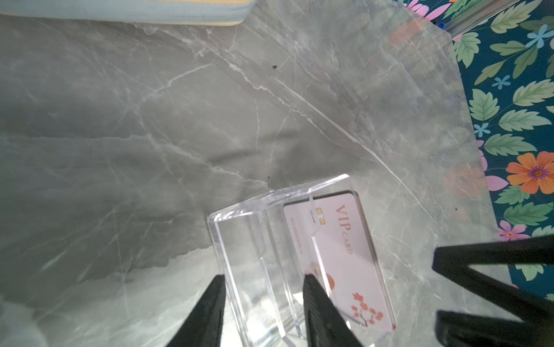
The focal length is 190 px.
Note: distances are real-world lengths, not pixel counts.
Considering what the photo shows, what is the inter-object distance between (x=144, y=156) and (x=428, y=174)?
408 millimetres

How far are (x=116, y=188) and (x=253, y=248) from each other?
0.10 meters

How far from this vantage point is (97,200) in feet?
0.39

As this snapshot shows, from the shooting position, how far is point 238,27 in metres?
0.19

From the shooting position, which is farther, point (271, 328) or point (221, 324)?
point (271, 328)

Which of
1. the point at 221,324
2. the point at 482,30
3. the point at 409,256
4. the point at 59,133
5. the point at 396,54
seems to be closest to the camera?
the point at 221,324

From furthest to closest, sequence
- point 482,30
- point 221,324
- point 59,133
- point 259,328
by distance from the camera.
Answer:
point 482,30 → point 259,328 → point 59,133 → point 221,324

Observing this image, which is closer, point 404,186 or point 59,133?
point 59,133

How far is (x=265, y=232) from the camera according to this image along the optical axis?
166 millimetres

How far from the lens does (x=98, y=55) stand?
0.427ft

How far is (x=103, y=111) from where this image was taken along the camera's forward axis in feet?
0.41

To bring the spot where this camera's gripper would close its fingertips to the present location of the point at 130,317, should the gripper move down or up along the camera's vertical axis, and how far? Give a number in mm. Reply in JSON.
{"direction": "down", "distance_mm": 30}

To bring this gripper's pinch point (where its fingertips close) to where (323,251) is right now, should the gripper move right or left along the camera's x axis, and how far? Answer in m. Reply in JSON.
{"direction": "right", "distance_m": 0.041}

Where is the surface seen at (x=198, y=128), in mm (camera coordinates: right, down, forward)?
(-54, -34, 154)

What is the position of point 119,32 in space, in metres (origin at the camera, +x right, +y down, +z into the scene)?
(-0.105, -0.095, 0.138)

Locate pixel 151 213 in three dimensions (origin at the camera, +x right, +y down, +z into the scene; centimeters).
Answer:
(-7.8, 2.4, 13.1)

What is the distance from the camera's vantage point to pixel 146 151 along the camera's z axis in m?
0.14

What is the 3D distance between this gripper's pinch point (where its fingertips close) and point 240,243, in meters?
0.06

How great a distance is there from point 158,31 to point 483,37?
706mm

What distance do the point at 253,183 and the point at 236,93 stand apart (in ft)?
0.25

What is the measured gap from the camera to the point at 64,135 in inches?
4.56

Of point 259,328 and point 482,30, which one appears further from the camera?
point 482,30

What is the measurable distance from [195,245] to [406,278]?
273mm

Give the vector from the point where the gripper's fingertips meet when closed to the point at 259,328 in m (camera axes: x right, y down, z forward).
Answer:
(-0.005, 0.063, 0.059)

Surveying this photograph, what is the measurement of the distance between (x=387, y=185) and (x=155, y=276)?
0.919ft

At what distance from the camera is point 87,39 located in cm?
12.9

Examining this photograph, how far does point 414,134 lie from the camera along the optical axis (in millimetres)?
324
